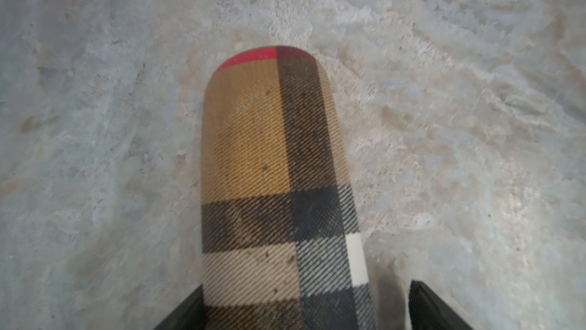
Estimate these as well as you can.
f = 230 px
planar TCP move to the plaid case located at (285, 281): left by 0.009 m and up by 0.021 m
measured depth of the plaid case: 0.076 m
